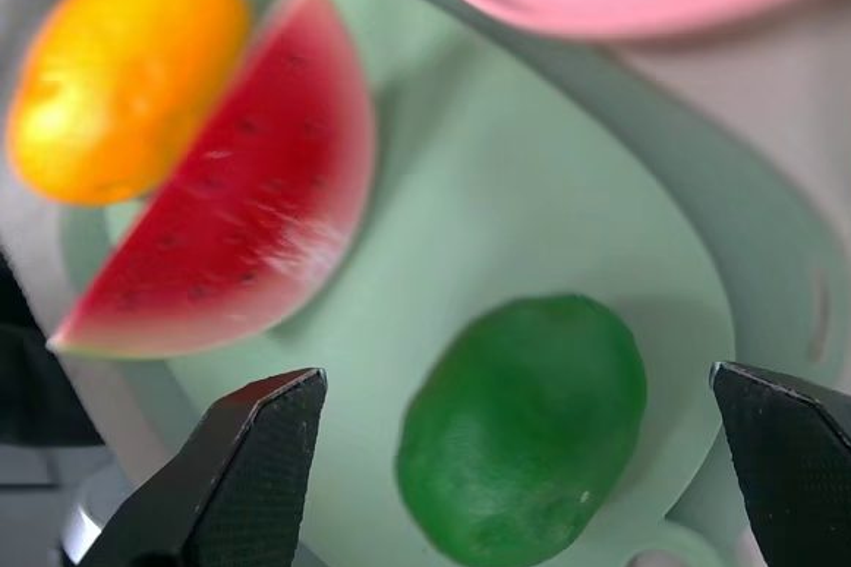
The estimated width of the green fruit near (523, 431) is 5.3 centimeters.
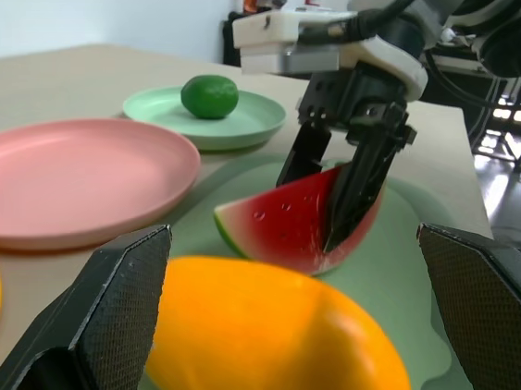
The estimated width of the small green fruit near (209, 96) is 7.0 centimeters.
